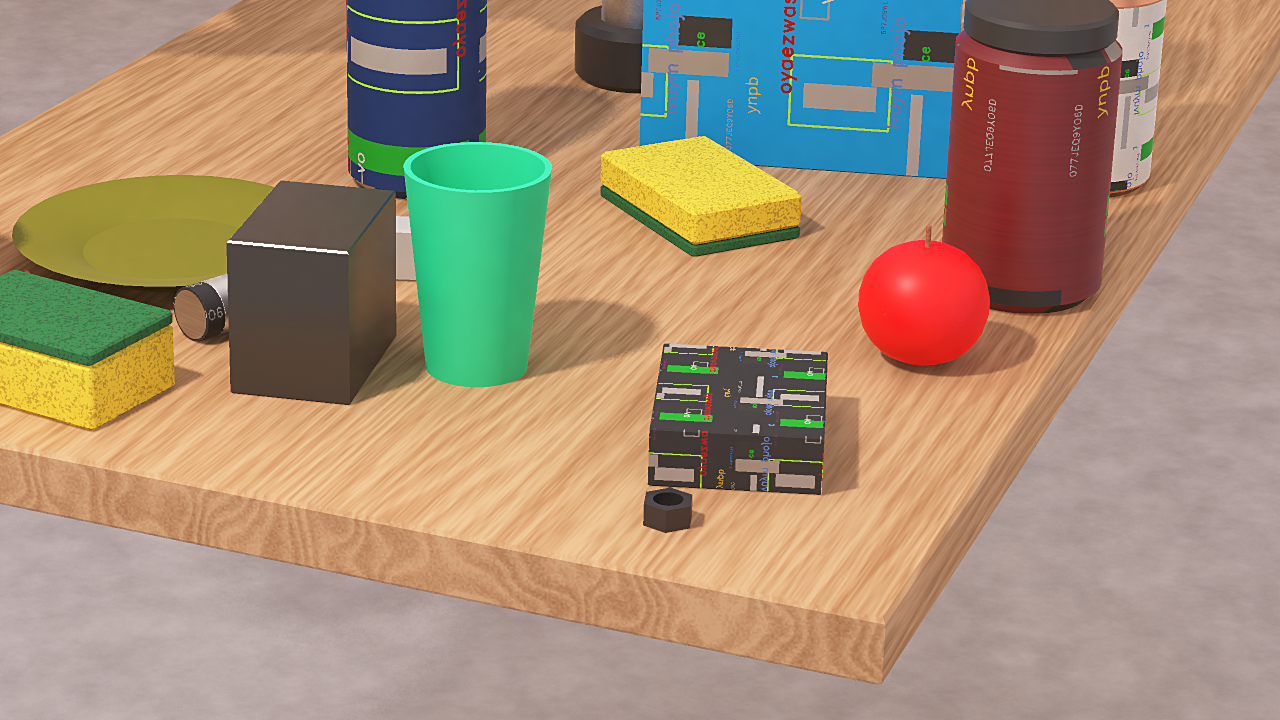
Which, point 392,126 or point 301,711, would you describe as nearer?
point 392,126

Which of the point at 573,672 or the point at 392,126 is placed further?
the point at 573,672

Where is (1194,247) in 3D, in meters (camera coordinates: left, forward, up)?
(-0.649, 3.683, 0.132)

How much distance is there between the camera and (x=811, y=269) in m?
1.555

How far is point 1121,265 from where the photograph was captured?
1.572m

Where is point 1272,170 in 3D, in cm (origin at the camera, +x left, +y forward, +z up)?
(-79.1, 393.7, 23.7)

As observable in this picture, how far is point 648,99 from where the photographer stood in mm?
1684

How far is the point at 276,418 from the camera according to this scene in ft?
4.512

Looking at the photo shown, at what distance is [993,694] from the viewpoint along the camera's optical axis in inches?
105.91

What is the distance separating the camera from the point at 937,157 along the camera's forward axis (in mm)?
1675

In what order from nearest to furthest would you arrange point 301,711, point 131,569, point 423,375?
point 423,375, point 301,711, point 131,569

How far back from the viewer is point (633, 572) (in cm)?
125.2

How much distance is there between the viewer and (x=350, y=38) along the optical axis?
1.612 metres

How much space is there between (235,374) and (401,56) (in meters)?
0.263

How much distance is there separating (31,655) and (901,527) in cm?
156.1

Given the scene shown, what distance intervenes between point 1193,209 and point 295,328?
2561 mm
